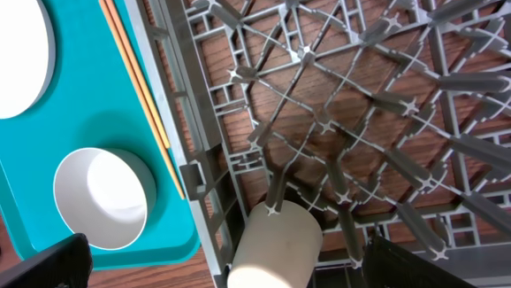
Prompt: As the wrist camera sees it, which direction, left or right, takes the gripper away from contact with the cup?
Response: right

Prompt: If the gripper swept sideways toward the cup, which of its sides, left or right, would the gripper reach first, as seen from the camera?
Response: right

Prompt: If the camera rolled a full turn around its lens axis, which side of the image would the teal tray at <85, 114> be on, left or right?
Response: left

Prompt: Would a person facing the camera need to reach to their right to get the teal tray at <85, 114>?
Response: yes

